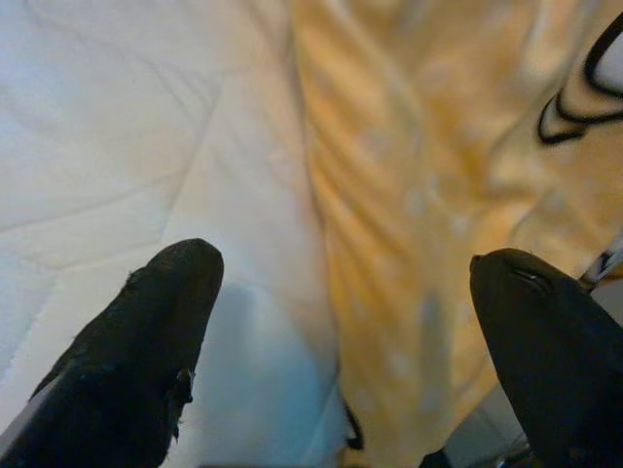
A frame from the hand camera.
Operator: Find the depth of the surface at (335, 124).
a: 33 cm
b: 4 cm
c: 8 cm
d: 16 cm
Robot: d: 16 cm
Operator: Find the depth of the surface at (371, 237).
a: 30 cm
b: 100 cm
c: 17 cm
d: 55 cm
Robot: c: 17 cm
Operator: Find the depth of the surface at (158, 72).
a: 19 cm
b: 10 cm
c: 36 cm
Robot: a: 19 cm
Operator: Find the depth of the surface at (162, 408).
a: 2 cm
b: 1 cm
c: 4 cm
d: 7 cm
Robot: d: 7 cm
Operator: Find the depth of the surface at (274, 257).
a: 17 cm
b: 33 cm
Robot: a: 17 cm
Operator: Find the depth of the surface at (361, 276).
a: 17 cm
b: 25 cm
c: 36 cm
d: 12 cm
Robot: a: 17 cm
